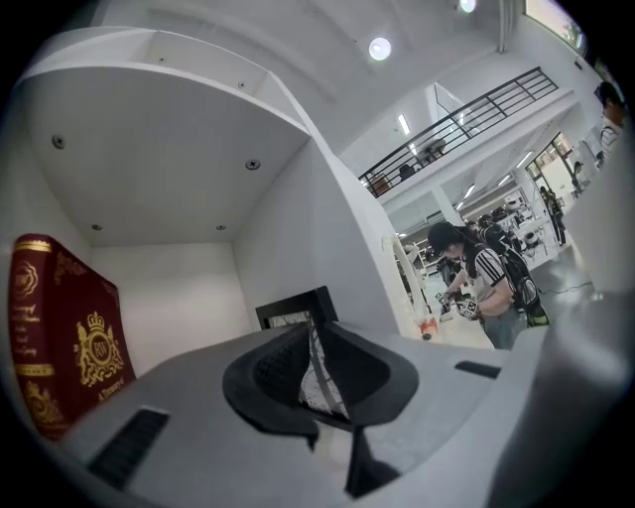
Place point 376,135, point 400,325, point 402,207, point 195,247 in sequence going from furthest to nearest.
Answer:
point 376,135, point 402,207, point 195,247, point 400,325

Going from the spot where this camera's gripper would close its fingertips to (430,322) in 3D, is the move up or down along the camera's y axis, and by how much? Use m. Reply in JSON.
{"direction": "down", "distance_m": 0.431}

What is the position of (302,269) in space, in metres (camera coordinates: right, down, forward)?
(-0.014, 0.017, 0.140)

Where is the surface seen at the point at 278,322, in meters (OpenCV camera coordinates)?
(-0.040, 0.074, 0.144)

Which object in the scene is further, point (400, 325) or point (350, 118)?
point (350, 118)

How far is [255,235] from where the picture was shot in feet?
0.651

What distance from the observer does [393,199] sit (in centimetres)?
310.3

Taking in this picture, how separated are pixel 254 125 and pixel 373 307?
6.64 inches

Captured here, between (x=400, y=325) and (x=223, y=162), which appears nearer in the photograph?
(x=400, y=325)

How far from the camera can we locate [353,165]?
4255 millimetres

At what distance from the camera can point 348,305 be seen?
108 mm

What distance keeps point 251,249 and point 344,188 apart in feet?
0.527

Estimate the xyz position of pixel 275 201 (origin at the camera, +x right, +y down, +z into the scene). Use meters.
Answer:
(-0.048, -0.057, 0.163)

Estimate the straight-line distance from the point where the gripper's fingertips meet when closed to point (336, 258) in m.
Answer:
0.049

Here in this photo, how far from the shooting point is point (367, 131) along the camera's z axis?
3447 mm

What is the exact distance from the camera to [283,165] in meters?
0.148

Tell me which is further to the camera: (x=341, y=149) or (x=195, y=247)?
(x=341, y=149)

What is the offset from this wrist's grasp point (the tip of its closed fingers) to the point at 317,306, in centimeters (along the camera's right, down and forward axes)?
(-0.8, -0.7, 1.2)

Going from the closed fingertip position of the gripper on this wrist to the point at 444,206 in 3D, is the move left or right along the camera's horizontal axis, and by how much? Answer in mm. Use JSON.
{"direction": "right", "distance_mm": 2571}

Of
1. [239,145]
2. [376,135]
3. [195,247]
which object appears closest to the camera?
[239,145]

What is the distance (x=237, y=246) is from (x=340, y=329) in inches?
8.97

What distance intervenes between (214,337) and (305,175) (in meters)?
0.261

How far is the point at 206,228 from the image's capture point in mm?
198

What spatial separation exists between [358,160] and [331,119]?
145.4cm

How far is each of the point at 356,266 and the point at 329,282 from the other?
28mm

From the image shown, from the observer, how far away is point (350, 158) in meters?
4.098

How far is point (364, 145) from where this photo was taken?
12.321ft
